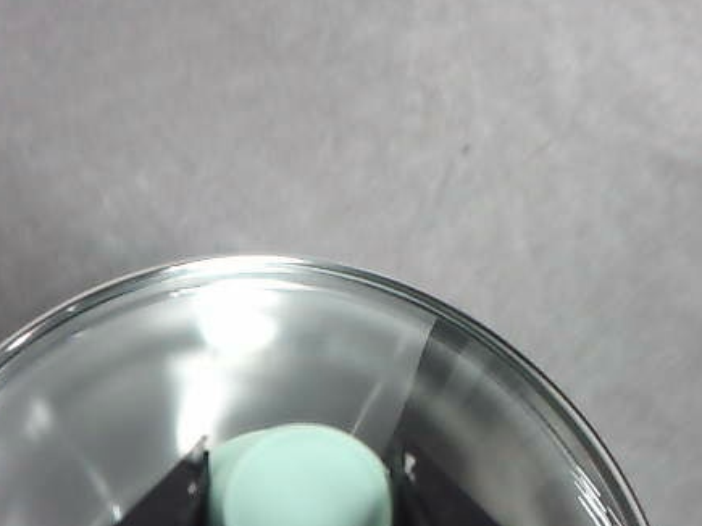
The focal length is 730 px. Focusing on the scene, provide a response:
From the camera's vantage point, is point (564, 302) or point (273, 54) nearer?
point (564, 302)

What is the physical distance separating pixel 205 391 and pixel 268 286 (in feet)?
0.101

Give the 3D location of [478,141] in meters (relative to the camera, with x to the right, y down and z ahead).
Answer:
(0.078, -0.075, 0.462)

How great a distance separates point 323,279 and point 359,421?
0.037m

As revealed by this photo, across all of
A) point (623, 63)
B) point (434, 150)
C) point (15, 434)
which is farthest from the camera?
point (623, 63)

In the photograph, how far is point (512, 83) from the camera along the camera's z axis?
500 millimetres

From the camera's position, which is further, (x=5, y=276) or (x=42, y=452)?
(x=5, y=276)

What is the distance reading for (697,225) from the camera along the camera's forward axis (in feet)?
1.491

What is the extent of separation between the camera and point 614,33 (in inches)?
21.74

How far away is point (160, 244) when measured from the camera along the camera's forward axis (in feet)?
1.223

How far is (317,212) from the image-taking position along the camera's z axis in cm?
40.6

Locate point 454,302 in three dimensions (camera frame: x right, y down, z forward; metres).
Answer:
(0.054, 0.021, 0.388)

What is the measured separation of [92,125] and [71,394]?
28.5 cm

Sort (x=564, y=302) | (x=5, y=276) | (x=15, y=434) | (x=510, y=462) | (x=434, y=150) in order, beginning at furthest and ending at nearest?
(x=434, y=150), (x=564, y=302), (x=5, y=276), (x=510, y=462), (x=15, y=434)

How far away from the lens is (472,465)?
0.176 metres

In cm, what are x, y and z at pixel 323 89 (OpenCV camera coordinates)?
(-1.7, -10.8, 46.3)

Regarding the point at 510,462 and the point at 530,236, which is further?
the point at 530,236

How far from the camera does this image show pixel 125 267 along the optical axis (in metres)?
0.361

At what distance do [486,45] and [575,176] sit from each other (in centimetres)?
12.1

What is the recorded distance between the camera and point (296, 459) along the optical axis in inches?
4.42

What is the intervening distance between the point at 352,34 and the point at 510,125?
12.1cm

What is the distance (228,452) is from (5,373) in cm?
6.8

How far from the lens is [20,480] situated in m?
0.148
